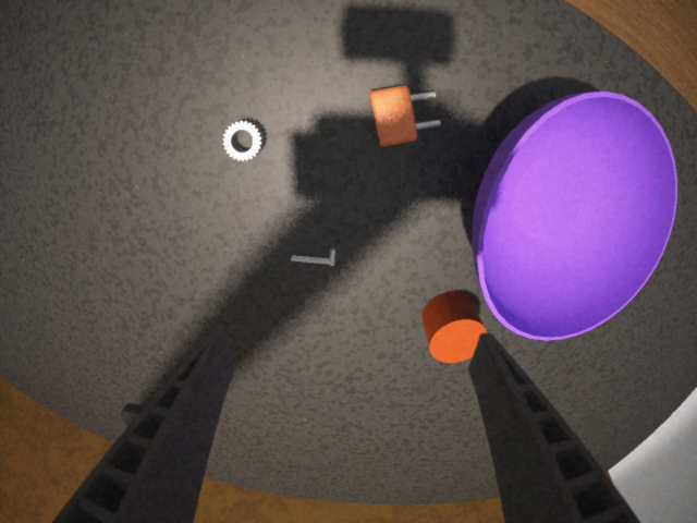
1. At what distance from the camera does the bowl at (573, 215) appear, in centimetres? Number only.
21.6
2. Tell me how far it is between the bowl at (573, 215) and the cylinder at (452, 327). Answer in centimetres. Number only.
14.1
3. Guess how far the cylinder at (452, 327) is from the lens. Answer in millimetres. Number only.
231
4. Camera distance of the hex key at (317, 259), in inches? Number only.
9.6
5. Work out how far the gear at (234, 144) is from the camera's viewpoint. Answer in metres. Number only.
0.197
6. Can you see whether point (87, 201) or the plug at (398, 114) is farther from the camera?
point (87, 201)
